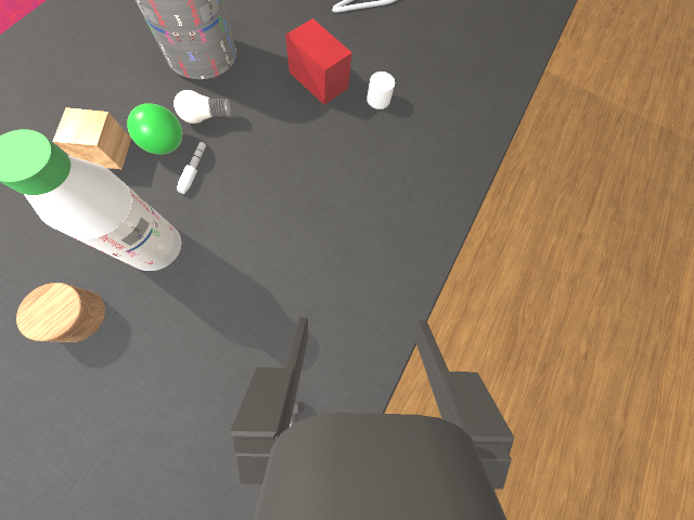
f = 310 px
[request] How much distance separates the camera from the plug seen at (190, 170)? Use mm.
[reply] 293
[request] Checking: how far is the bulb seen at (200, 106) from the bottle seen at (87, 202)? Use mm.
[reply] 167
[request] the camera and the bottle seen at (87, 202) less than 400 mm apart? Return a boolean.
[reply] true
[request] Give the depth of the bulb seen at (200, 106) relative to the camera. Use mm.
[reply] 299
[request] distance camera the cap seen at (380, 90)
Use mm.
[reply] 322
